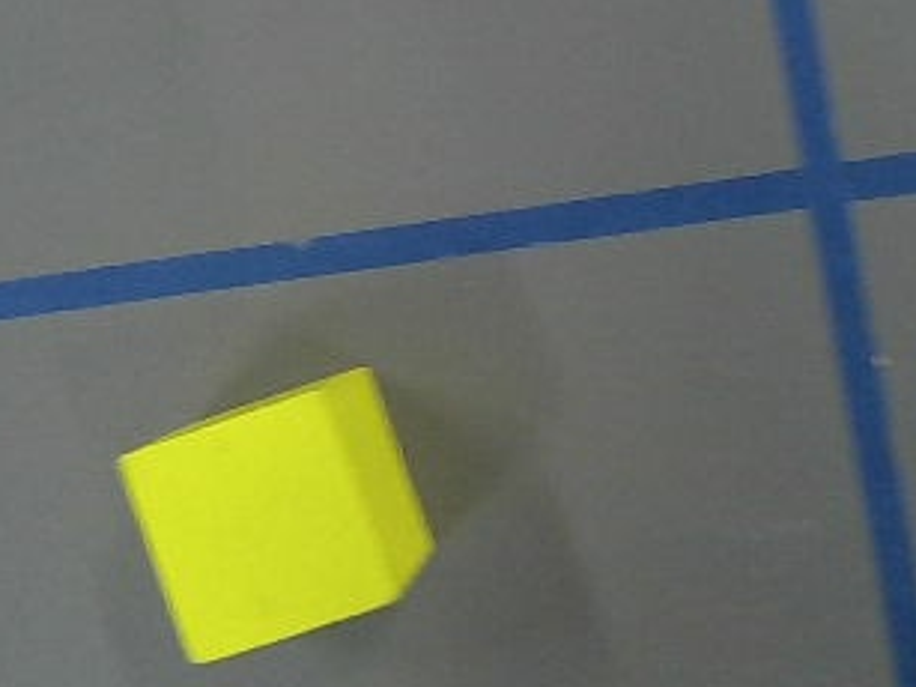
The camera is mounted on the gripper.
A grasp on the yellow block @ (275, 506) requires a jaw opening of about 0.06 meters.
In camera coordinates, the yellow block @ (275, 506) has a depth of 0.30 meters.
